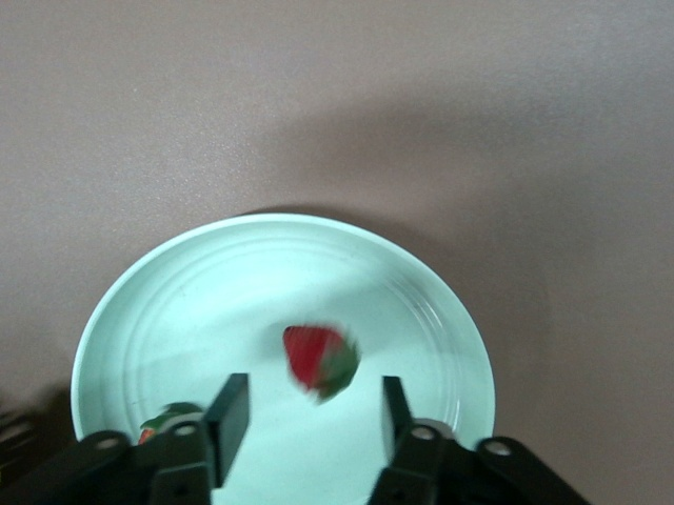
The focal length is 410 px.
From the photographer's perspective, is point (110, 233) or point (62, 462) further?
point (110, 233)

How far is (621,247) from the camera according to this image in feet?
0.662

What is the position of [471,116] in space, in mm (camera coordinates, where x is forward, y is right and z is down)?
(186, 60, -64)

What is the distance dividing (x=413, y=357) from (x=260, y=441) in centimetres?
9.4

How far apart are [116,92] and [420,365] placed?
19.3 cm

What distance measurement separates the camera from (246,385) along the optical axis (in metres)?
0.155

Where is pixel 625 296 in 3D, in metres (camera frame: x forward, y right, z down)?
(0.208, 0.146, 0.020)

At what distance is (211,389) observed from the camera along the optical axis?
211 mm

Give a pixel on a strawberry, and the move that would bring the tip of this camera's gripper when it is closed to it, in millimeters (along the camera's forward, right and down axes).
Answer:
[318, 361], offset (11, 1, -18)

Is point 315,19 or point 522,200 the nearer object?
point 315,19

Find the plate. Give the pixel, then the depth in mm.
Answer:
(138,317), 192 mm

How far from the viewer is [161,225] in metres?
0.195

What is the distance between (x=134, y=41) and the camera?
0.176 m

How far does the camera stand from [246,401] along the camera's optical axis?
158 millimetres

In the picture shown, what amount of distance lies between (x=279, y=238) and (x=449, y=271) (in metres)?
0.085

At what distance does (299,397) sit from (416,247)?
0.322 ft

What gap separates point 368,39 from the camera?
177mm

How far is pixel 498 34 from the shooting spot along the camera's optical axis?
17.8cm

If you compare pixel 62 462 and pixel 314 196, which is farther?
pixel 314 196
